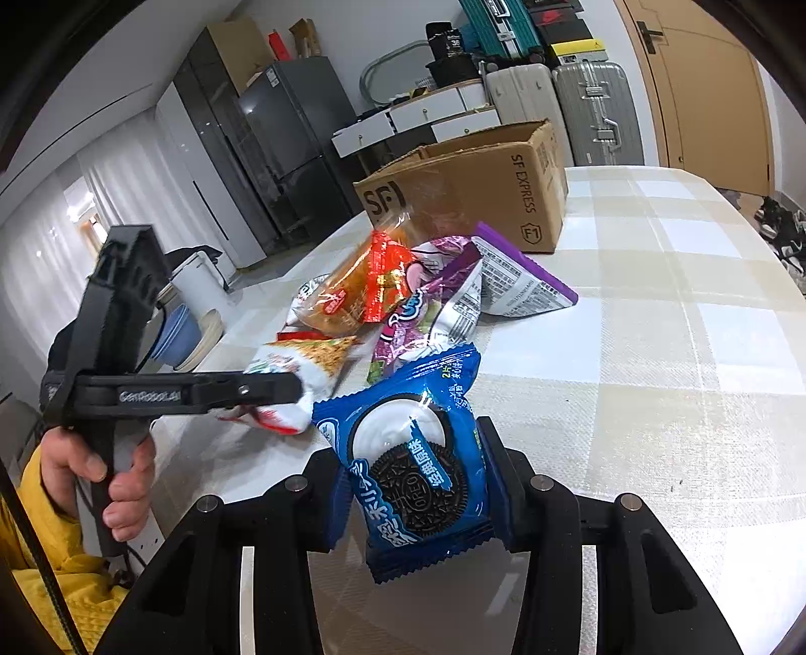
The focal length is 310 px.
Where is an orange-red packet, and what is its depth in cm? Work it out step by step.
Position in the image: (390, 260)
Endpoints: (368, 276), (418, 280)
Size in pixels = sqrt((418 - 368)^2 + (280 - 276)^2) = 50 px
True size ≈ 3.4 cm
Depth = focal length * true size / size in pixels = 310 * 3.4 / 50 = 21.1 cm
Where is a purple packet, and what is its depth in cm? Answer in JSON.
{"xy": [516, 287], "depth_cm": 17.7}
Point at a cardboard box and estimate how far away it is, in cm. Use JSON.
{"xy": [502, 176], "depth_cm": 21.2}
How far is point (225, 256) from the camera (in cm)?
292.9
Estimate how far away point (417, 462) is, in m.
0.09
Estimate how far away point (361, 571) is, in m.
0.12
